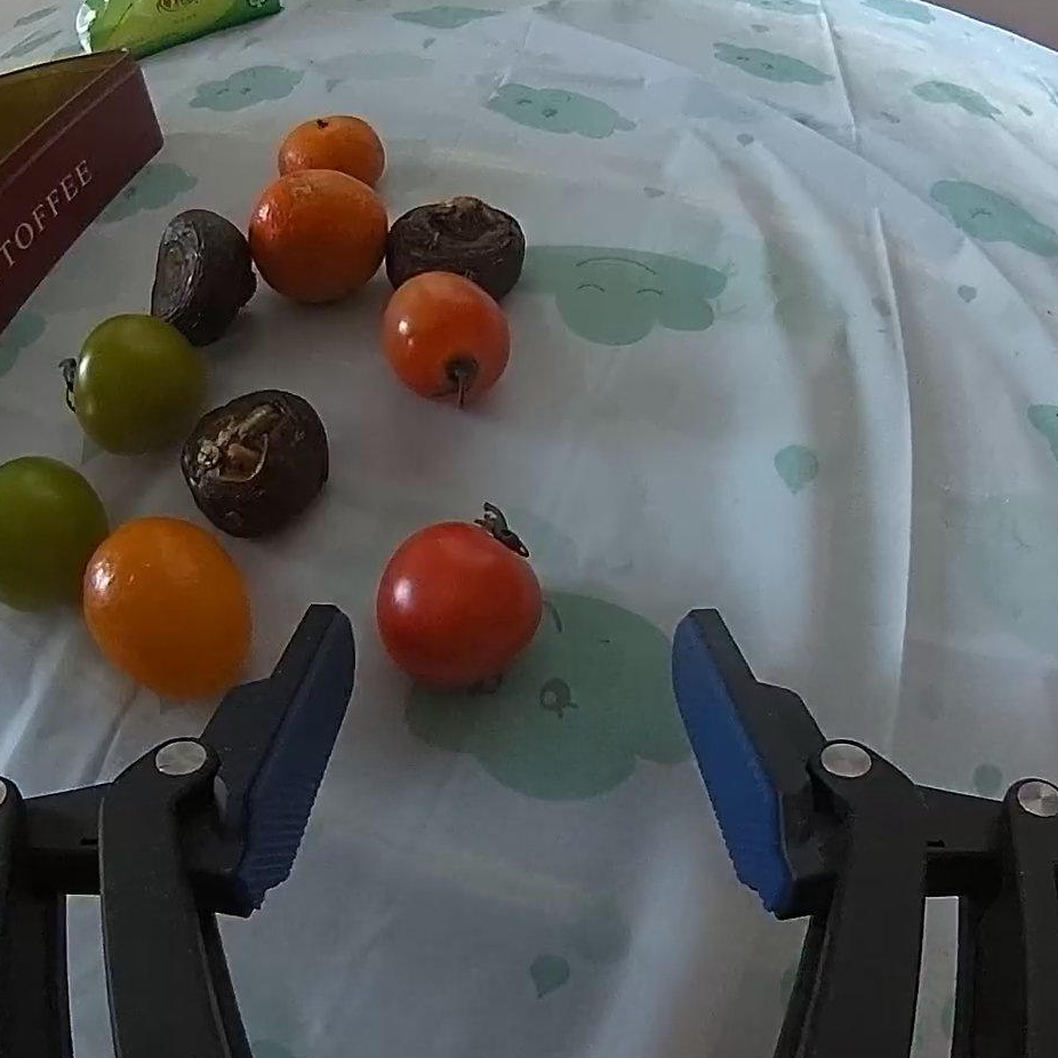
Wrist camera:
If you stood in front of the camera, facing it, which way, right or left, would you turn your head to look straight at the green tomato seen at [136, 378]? right
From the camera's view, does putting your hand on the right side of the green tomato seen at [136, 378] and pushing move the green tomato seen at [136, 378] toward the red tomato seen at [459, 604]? no
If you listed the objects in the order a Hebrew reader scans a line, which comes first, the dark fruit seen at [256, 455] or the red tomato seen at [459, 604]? the red tomato
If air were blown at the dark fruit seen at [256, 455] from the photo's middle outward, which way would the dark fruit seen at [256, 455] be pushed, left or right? left
